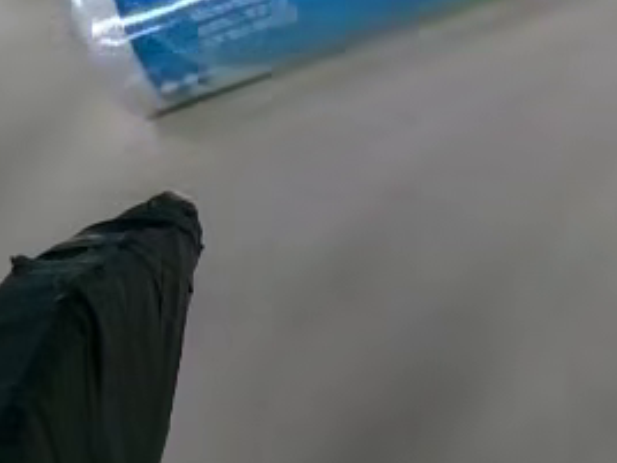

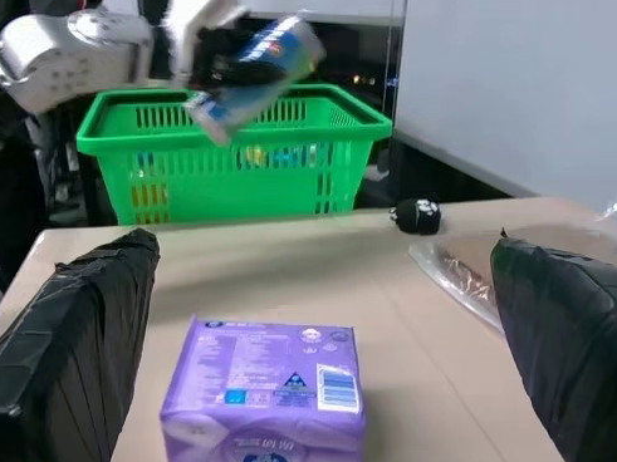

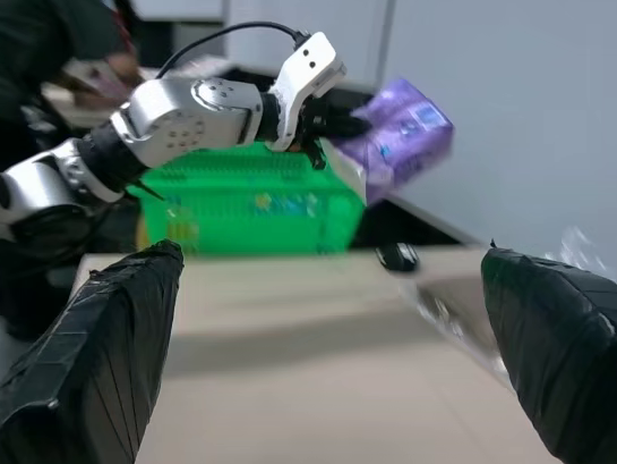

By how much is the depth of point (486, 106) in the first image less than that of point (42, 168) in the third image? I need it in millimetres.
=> 89 millimeters
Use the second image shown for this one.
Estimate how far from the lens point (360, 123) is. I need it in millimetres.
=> 702 millimeters
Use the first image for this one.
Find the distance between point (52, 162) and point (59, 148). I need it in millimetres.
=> 6 millimeters
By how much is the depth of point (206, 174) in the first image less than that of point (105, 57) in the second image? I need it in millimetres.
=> 72 millimeters
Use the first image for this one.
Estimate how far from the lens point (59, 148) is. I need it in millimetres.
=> 319 millimeters
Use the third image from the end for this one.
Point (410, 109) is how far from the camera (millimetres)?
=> 275 millimeters
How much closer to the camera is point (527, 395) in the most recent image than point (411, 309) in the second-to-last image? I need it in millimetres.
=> 392 millimeters
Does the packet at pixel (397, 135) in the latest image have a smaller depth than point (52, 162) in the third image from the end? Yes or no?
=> no
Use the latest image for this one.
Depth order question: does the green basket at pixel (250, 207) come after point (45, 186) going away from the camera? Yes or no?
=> yes
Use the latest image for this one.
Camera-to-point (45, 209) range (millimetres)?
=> 344 millimeters
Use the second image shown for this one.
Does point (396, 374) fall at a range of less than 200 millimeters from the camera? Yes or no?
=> no
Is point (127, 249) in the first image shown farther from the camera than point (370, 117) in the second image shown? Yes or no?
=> no
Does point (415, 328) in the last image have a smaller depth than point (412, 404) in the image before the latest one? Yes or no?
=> no
